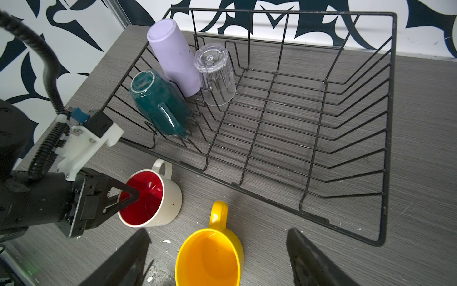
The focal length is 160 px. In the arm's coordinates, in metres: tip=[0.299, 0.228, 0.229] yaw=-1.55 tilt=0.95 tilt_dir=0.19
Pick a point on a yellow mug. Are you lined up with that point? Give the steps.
Yellow mug: at (210, 260)
Spot straight below the gripper: (244, 231)
Error right in the picture ≈ -0.060 m
Error up in the picture ≈ -0.041 m
Picture right, in the arm's axes = (cos(yaw), sin(yaw)) = (cos(-1.55), sin(-1.55)) = (0.021, -1.000)
Picture up, in the arm's axes = (-sin(yaw), cos(yaw)) = (1.000, 0.021)
Move = error right × picture right + error up × picture up = -0.060 × (0.021, -1.000) + (-0.041) × (1.000, 0.021) = (-0.042, 0.059) m
Goal = tip + move = (0.299, 0.228) + (-0.042, 0.059) = (0.257, 0.287) m
Length of the move = √((-0.042)² + 0.059²) = 0.072 m
Lined up (within 0.02 m)? 0.072 ≥ 0.02, so no
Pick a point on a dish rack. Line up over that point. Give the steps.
Dish rack: at (294, 144)
Spot straight below the gripper: (244, 231)
Error right in the picture ≈ 0.112 m
Error up in the picture ≈ 0.145 m
Picture right, in the arm's axes = (cos(yaw), sin(yaw)) = (cos(-1.55), sin(-1.55)) = (0.021, -1.000)
Picture up, in the arm's axes = (-sin(yaw), cos(yaw)) = (1.000, 0.021)
Move = error right × picture right + error up × picture up = 0.112 × (0.021, -1.000) + 0.145 × (1.000, 0.021) = (0.147, -0.109) m
Goal = tip + move = (0.299, 0.228) + (0.147, -0.109) = (0.446, 0.119) m
Length of the move = √(0.147² + (-0.109)²) = 0.183 m
Already lined up (within 0.02 m)? 0.183 ≥ 0.02, so no
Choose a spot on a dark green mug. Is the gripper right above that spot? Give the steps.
Dark green mug: at (161, 103)
Spot straight below the gripper: (244, 231)
Error right in the picture ≈ -0.121 m
Error up in the picture ≈ 0.190 m
Picture right, in the arm's axes = (cos(yaw), sin(yaw)) = (cos(-1.55), sin(-1.55)) = (0.021, -1.000)
Picture up, in the arm's axes = (-sin(yaw), cos(yaw)) = (1.000, 0.021)
Move = error right × picture right + error up × picture up = -0.121 × (0.021, -1.000) + 0.190 × (1.000, 0.021) = (0.187, 0.125) m
Goal = tip + move = (0.299, 0.228) + (0.187, 0.125) = (0.486, 0.353) m
Length of the move = √(0.187² + 0.125²) = 0.225 m
Lined up (within 0.02 m)? 0.225 ≥ 0.02, so no
